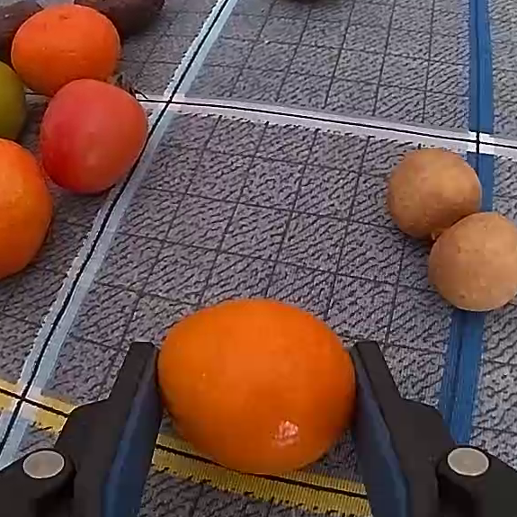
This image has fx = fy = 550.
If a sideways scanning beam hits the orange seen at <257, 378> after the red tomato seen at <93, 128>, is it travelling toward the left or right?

Right

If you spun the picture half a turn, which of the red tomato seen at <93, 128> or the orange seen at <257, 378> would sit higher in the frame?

The orange

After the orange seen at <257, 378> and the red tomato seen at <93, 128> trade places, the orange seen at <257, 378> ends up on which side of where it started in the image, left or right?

Left

